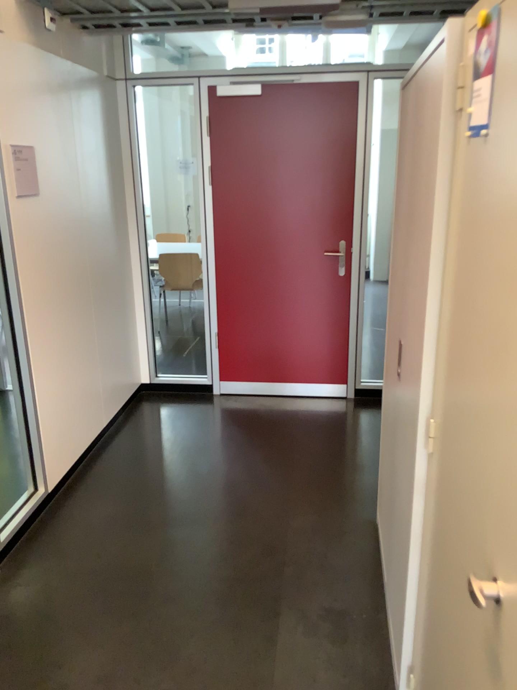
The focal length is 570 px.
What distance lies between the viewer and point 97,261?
336cm

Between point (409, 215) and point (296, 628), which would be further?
point (296, 628)

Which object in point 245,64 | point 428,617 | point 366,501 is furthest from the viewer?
point 245,64

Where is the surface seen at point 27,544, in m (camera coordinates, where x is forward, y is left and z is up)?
(2.53, 1.02, -0.92)

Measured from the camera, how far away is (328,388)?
4148 mm

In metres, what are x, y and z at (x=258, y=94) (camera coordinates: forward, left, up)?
(3.60, -0.01, 1.54)

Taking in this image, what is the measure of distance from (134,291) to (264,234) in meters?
1.00

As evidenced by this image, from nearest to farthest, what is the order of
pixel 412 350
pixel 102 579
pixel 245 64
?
1. pixel 412 350
2. pixel 102 579
3. pixel 245 64

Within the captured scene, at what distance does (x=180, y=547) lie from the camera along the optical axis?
2.51 m

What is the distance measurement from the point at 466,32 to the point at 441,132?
19 cm

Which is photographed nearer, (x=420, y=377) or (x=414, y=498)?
(x=420, y=377)

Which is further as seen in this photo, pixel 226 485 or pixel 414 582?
pixel 226 485

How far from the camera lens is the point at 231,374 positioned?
13.7ft

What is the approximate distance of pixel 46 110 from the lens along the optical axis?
2711 mm

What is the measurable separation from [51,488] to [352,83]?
9.57 feet

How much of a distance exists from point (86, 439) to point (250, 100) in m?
2.32

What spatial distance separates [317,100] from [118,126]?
126 cm

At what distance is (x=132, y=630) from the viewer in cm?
205

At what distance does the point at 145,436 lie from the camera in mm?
3582

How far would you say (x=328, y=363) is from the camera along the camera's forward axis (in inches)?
161

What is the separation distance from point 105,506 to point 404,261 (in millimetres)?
1853

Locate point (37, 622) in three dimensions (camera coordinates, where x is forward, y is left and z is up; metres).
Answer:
(2.09, 0.81, -1.05)

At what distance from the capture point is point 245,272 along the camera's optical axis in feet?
12.9
